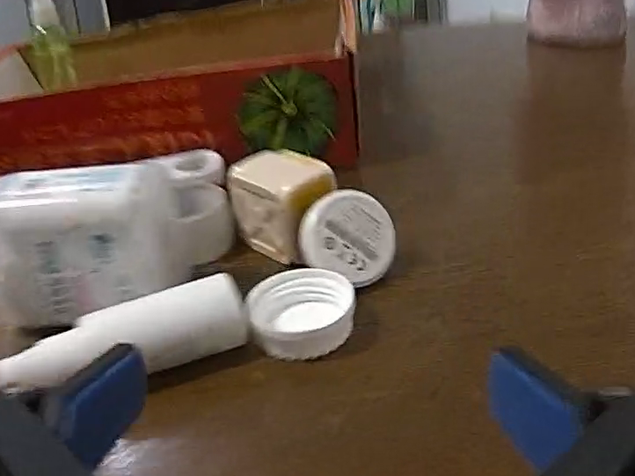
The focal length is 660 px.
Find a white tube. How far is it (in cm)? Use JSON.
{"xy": [192, 321], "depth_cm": 23.2}
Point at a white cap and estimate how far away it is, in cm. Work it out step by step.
Location: (348, 230)
Endpoints: (305, 214), (395, 255)
Apparent span = √((395 − 305)² + (255 − 214)²) = 99 px
Actual span ≈ 4.2 cm
Depth = focal length × actual span / apparent span = 660 × 4.2 / 99 = 28.0 cm
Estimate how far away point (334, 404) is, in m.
0.217
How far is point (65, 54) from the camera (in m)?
0.549
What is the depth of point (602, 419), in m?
0.089
